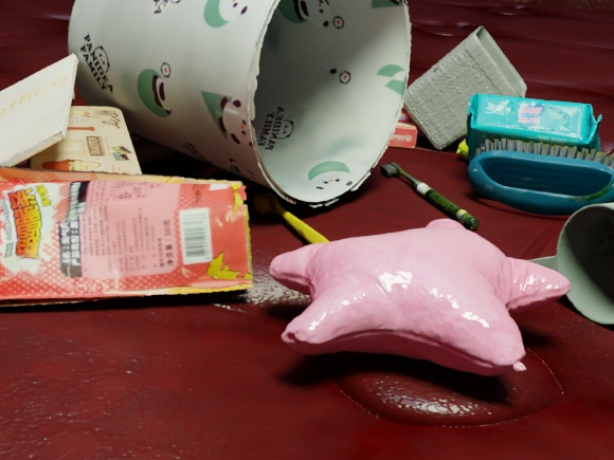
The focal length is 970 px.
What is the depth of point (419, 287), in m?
0.570
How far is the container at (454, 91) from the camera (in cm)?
110.8
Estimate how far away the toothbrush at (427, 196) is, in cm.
92.5
